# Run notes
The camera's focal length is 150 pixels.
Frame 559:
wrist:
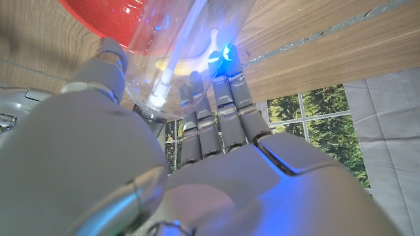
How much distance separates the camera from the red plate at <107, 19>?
22.7 cm
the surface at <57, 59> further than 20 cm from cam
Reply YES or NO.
YES
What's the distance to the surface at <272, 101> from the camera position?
58.5 cm
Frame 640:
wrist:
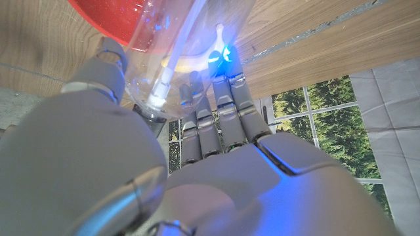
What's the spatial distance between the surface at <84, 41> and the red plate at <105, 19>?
15.8 cm
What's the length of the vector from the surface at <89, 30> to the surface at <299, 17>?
40.8 cm
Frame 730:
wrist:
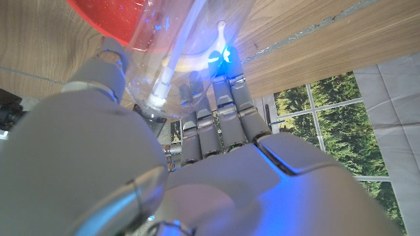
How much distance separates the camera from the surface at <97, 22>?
21.2 cm
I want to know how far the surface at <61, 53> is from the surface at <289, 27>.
51.2 cm
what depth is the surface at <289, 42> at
32.9 cm
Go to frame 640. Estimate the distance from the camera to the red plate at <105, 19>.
22.1 cm
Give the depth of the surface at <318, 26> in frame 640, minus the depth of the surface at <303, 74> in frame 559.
-12.7 cm
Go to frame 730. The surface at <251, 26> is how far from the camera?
28.8 cm
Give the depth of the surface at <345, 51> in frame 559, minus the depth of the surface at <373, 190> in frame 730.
-5.2 cm
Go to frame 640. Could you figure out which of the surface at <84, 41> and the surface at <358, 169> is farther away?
the surface at <358, 169>
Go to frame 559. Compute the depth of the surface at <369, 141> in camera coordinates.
39.6 cm
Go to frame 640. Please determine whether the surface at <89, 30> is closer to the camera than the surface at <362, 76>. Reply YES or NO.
YES
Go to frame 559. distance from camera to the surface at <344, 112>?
44.1 cm
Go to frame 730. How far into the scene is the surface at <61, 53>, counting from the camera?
34.8 cm
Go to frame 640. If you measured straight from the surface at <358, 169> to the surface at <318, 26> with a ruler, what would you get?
37.1 cm
